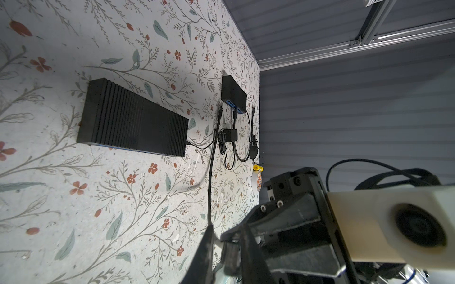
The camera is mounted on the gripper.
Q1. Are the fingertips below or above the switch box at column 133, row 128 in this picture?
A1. below

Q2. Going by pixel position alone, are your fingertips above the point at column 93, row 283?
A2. yes

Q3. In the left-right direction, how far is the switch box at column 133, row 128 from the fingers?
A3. left: 11.4 centimetres

